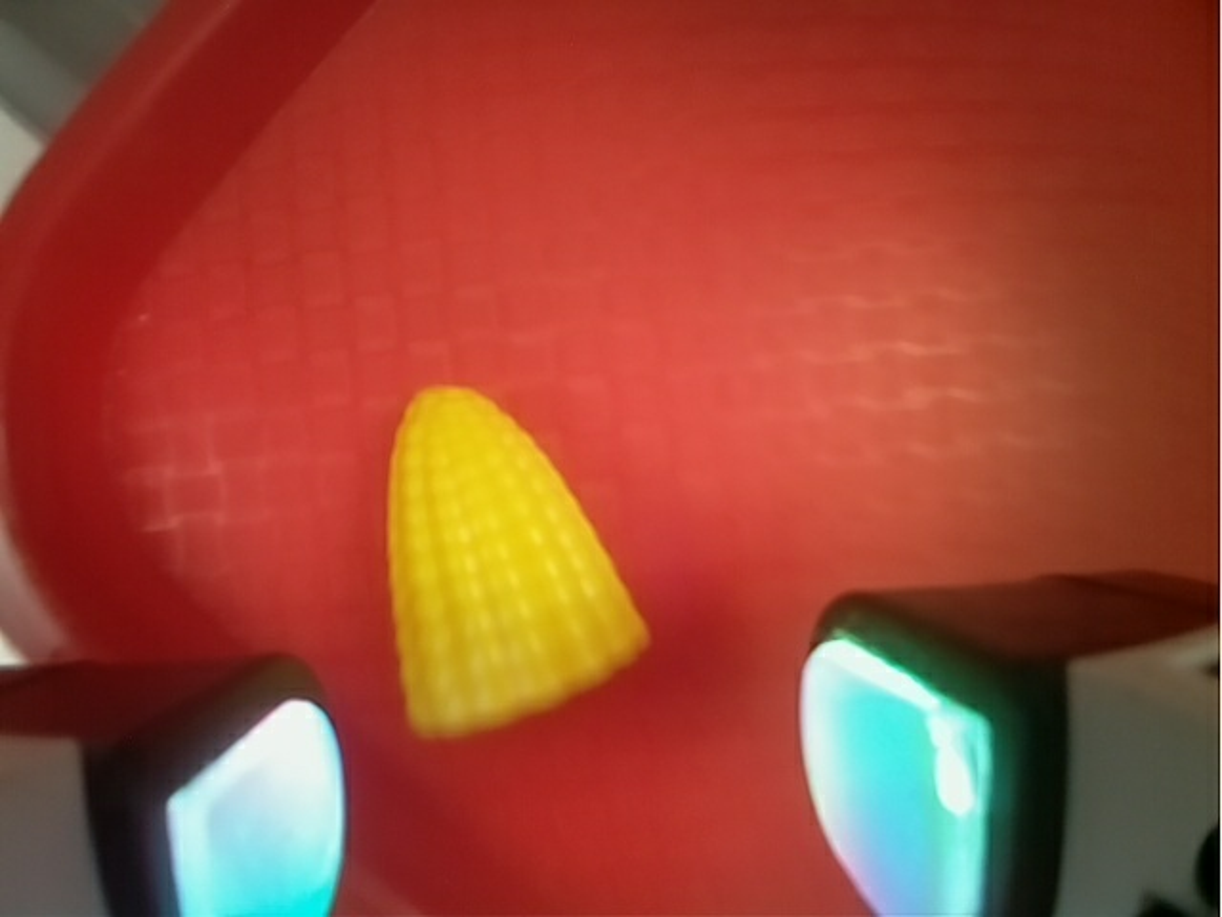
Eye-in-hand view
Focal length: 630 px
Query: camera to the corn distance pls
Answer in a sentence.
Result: I'd say 7.3 centimeters.
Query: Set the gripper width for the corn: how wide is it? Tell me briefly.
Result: 2.6 centimeters, roughly.
